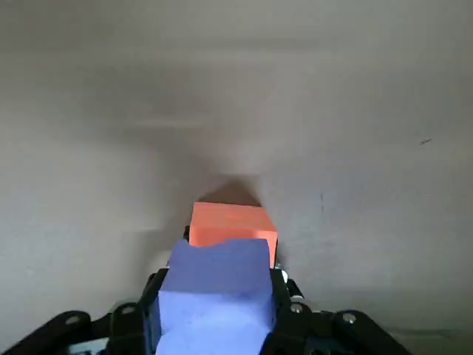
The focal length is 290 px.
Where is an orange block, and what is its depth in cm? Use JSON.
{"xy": [217, 222], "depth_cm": 20.1}
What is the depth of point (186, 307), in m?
0.12
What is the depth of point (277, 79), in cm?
23.9
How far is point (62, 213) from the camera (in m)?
0.25
